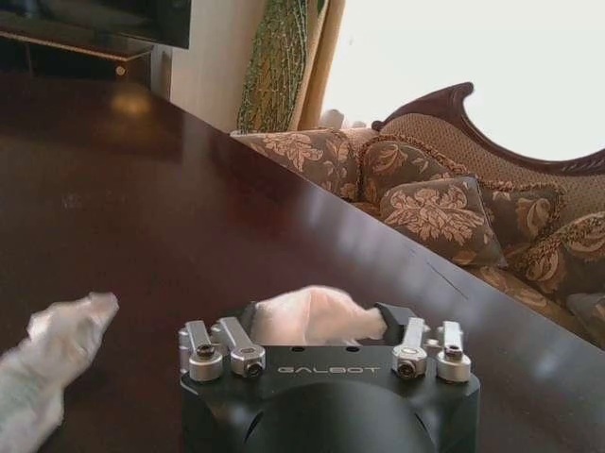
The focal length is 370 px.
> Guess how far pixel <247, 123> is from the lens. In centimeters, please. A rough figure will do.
~206 cm
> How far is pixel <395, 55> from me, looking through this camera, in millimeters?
~2200 mm
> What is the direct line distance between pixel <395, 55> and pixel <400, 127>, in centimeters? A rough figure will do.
~89 cm
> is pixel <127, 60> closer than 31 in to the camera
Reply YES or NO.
NO
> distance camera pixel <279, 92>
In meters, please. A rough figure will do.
~1.95 m
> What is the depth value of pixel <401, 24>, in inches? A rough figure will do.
~84 in
